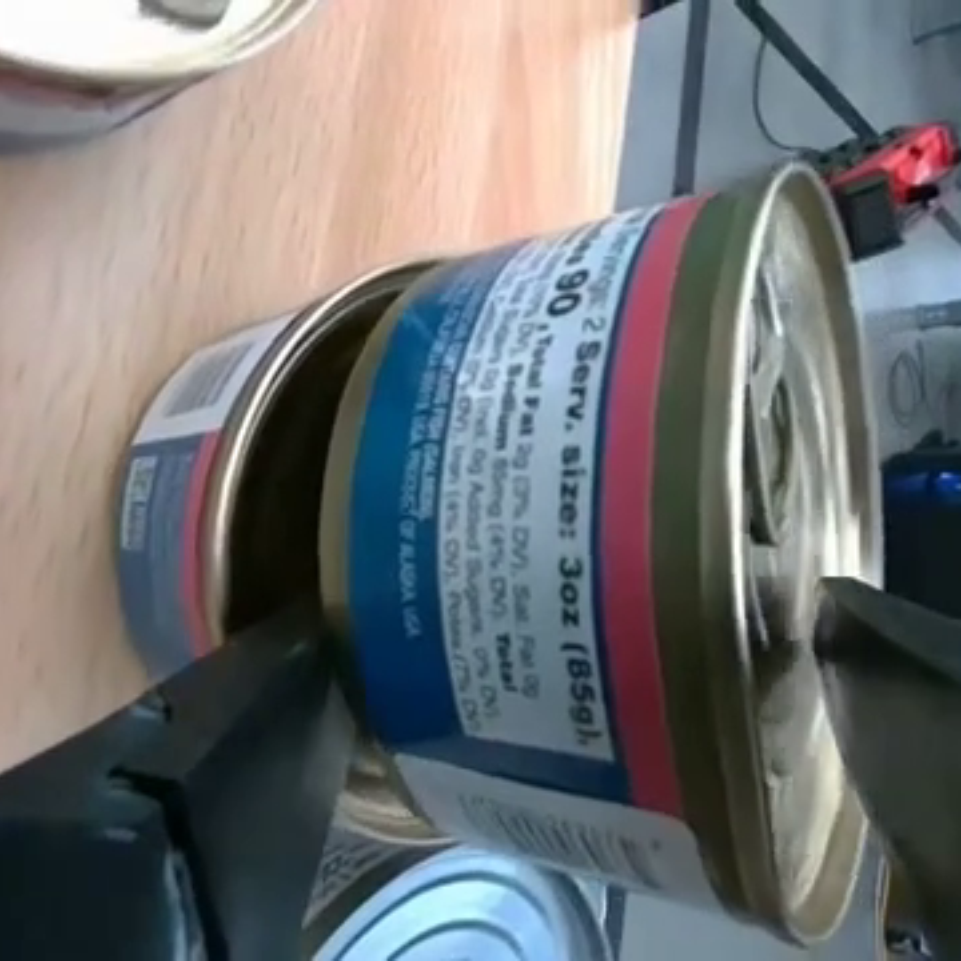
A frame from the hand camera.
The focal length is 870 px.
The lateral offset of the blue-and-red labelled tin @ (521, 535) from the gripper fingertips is 0.8 centimeters to the left.
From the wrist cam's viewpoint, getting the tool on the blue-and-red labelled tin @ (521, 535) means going up.
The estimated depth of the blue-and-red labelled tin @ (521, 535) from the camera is 8.7 centimeters.
